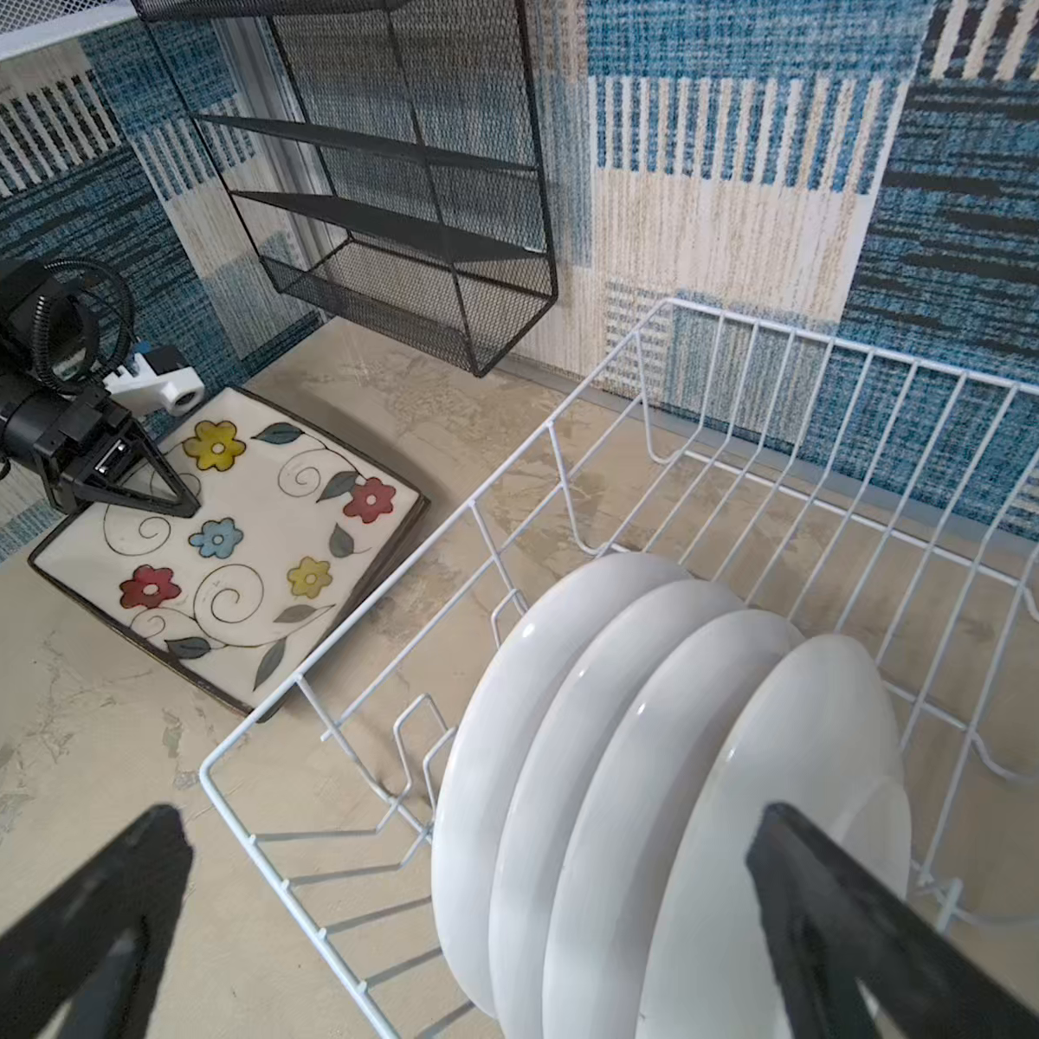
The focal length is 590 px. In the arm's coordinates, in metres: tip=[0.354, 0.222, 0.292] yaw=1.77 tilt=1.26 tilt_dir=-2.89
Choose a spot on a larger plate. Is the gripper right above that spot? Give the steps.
Larger plate: at (679, 608)
Where the gripper would land: (537, 992)
Error right in the image ≈ 0.069 m
Error up in the image ≈ 0.102 m
Image right, in the arm's axes = (cos(yaw), sin(yaw)) = (cos(1.77), sin(1.77)) = (-0.198, 0.980)
Image up, in the arm's axes = (-sin(yaw), cos(yaw)) = (-0.980, -0.198)
Move = error right · image right + error up · image up = 0.069 · (-0.198, 0.980) + 0.102 · (-0.980, -0.198) = (-0.114, 0.047) m
New position = tip + move = (0.354, 0.222) + (-0.114, 0.047) = (0.240, 0.269) m
Length of the move = √((-0.114)² + 0.047²) = 0.123 m
Lined up (within 0.02 m)? 0.123 ≥ 0.02, so no
